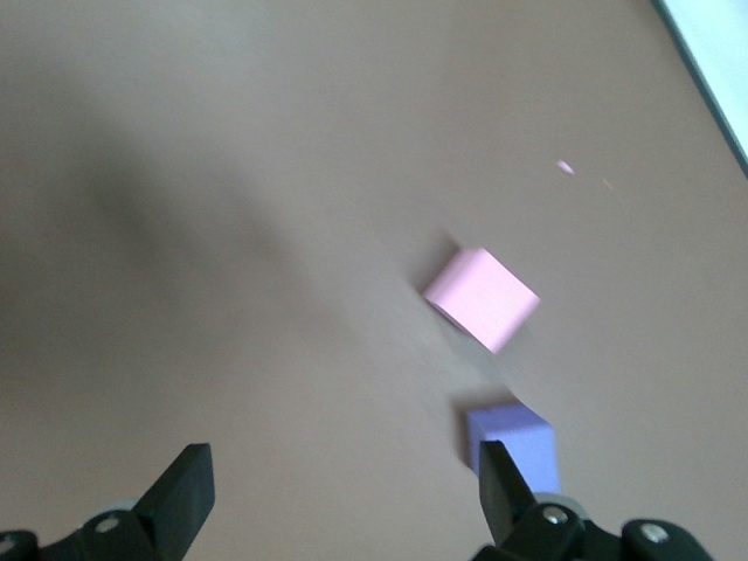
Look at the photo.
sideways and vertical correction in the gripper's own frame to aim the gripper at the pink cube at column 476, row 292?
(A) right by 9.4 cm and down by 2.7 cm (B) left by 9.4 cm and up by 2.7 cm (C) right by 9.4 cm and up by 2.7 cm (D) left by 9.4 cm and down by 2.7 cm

(C) right by 9.4 cm and up by 2.7 cm

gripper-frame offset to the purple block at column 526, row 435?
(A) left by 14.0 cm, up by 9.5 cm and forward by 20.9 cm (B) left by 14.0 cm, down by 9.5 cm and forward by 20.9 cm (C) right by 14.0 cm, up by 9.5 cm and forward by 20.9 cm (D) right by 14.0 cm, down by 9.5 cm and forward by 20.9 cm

(D) right by 14.0 cm, down by 9.5 cm and forward by 20.9 cm

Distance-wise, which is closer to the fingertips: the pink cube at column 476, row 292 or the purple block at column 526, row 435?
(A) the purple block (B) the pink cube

(B) the pink cube

